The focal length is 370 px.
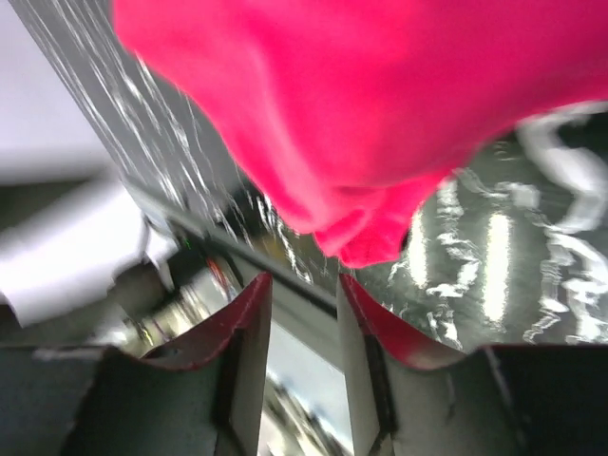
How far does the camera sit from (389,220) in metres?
0.200

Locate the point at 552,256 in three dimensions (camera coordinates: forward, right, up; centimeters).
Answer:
(15.0, 10.0, -1.0)

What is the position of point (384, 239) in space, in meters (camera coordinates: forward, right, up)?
(0.214, 0.044, -0.004)

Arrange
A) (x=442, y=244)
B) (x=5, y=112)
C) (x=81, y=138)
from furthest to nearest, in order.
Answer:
(x=81, y=138) > (x=5, y=112) > (x=442, y=244)

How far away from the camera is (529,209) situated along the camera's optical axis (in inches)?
5.70

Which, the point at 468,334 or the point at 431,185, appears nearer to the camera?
the point at 431,185

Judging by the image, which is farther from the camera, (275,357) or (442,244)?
(275,357)

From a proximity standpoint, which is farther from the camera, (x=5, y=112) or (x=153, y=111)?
(x=5, y=112)

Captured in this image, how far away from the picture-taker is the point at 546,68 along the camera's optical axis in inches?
3.87

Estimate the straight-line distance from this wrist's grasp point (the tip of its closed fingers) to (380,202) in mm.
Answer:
61

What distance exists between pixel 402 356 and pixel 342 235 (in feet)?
0.477

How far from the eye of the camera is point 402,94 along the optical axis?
115mm

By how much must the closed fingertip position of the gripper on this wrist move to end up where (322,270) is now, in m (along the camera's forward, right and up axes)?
(0.171, 0.014, -0.013)

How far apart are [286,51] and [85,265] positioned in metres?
0.791

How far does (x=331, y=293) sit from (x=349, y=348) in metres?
0.238

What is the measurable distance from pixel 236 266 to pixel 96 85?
296 millimetres

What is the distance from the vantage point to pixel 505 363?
33mm

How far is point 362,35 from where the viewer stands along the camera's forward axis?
0.369 ft

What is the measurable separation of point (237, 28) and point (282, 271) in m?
0.272

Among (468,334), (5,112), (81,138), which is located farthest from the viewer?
(81,138)

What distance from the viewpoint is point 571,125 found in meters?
0.117

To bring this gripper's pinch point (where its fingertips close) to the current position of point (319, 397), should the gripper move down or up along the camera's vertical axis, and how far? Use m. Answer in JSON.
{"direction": "down", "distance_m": 0.273}

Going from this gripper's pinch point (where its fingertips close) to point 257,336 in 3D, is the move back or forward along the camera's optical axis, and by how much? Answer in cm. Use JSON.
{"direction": "back", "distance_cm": 4.9}

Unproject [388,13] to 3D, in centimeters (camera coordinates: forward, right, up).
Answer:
(10.2, 2.2, 6.1)

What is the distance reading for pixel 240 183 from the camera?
1.092 feet

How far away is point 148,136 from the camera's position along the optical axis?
1.461 ft

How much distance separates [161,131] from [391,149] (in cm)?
34.3
